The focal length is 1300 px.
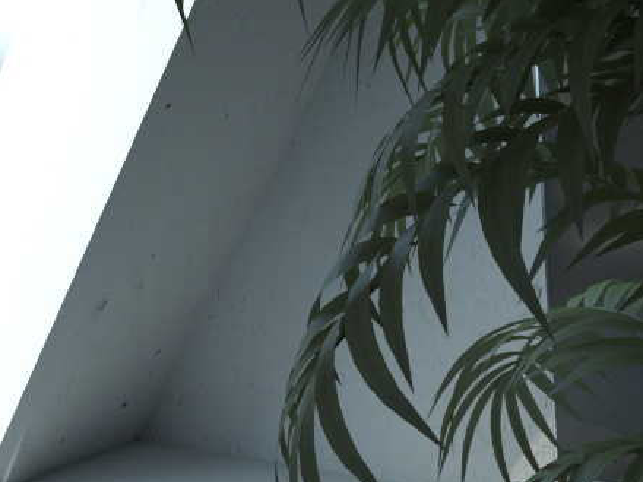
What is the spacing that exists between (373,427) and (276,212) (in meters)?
0.45

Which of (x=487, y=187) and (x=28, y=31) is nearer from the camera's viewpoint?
(x=487, y=187)

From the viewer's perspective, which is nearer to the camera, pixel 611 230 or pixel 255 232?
pixel 611 230

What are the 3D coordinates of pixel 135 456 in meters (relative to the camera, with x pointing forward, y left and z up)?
(2.73, 0.39, -0.45)

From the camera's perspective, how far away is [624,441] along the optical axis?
0.81 metres

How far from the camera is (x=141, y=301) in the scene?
8.12ft

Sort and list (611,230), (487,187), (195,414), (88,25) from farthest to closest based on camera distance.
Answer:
(195,414) > (88,25) > (611,230) > (487,187)

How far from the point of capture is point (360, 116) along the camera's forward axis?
2.37 metres

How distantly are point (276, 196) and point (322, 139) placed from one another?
0.53 feet

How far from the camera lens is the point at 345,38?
237cm

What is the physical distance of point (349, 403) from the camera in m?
2.49

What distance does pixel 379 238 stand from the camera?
657mm

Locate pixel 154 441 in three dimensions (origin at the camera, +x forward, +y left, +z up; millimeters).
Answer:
(2831, 364, -436)

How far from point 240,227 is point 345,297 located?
1917 mm

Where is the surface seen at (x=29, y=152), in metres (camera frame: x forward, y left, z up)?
(2.28, 0.51, 0.16)

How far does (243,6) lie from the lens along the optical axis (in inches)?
82.4

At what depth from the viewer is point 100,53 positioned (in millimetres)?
2135

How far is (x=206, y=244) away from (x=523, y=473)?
29.2 inches

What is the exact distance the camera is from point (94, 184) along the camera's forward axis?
219cm

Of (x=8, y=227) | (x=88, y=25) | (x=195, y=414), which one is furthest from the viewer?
(x=195, y=414)

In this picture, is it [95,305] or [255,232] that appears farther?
[255,232]

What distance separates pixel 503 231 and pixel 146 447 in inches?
89.2

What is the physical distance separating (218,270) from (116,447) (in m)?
0.49
